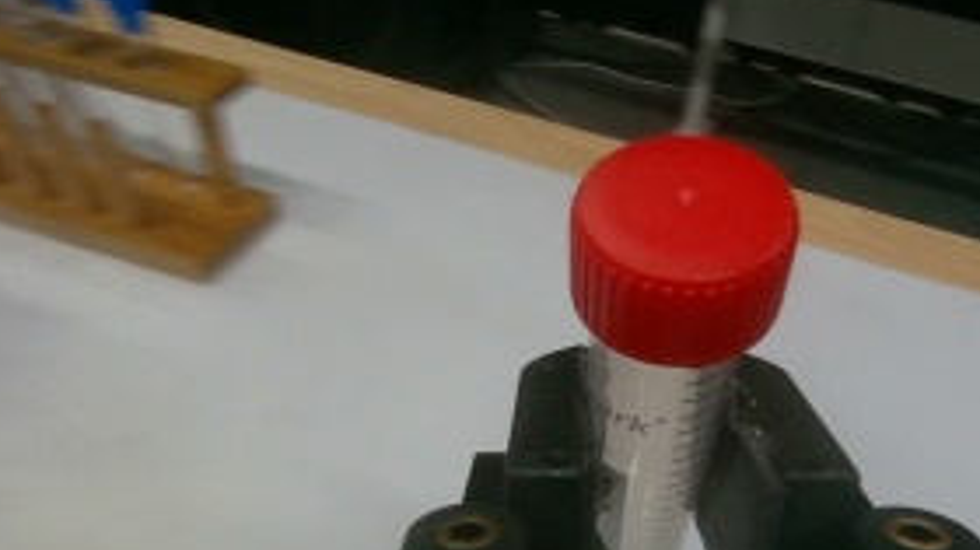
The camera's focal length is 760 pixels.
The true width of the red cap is 0.017 m.
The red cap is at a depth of 0.058 m.
